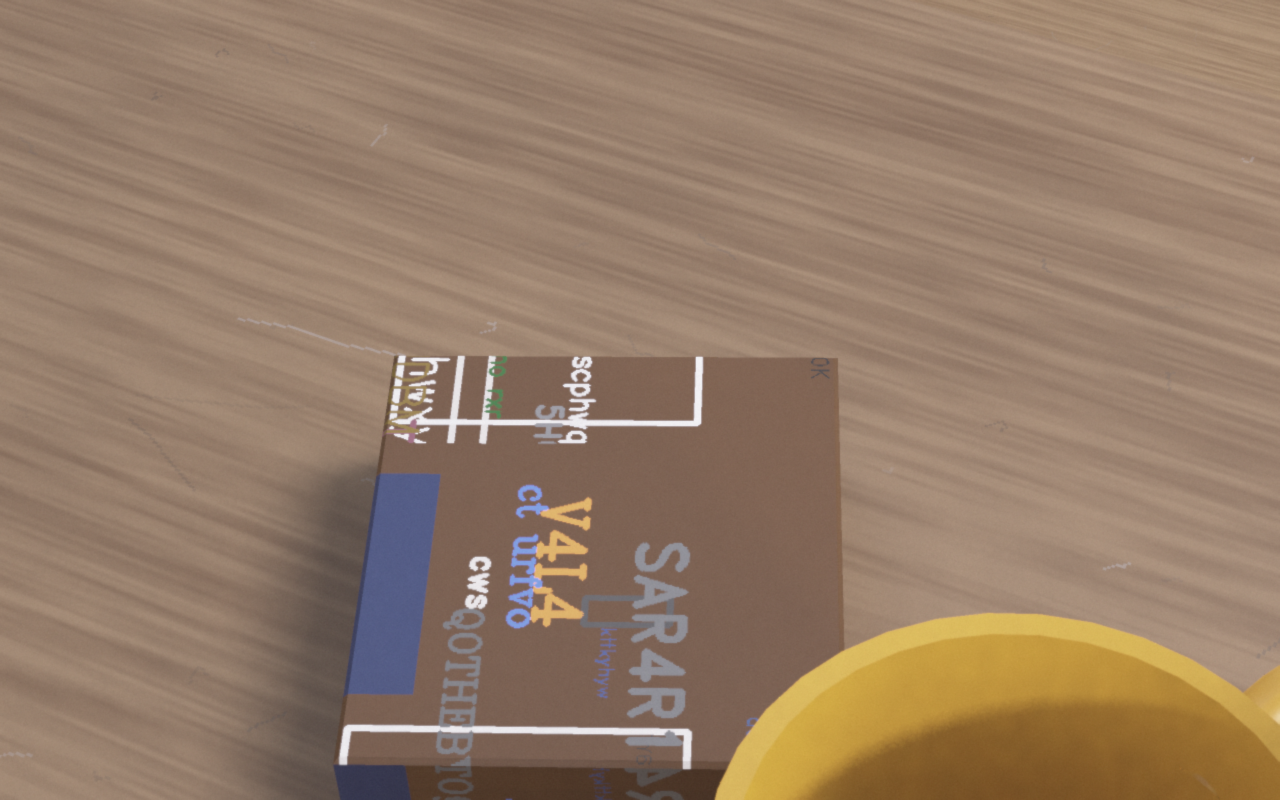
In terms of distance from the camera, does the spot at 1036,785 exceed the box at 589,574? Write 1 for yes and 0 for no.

0

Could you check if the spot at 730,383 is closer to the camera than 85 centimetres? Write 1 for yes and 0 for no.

1

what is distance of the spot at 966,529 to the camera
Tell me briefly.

41.5 centimetres.

